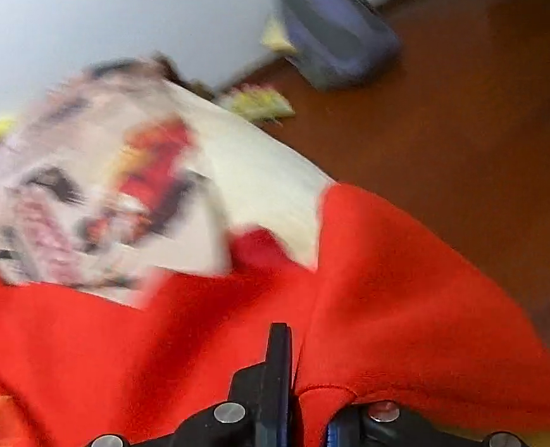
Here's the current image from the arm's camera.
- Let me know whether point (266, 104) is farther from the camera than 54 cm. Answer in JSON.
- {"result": true}
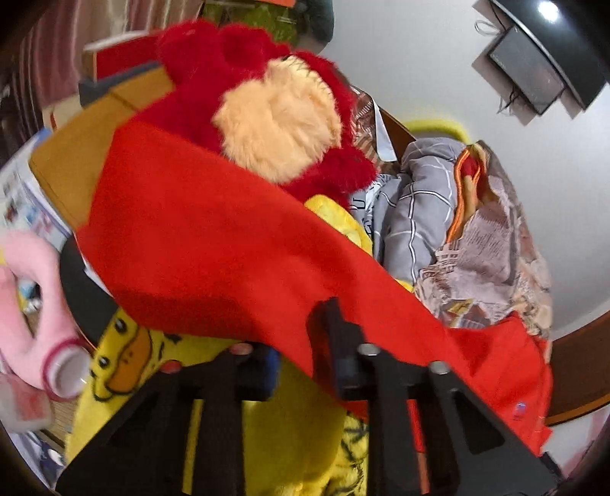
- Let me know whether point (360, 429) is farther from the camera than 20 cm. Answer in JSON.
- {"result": false}
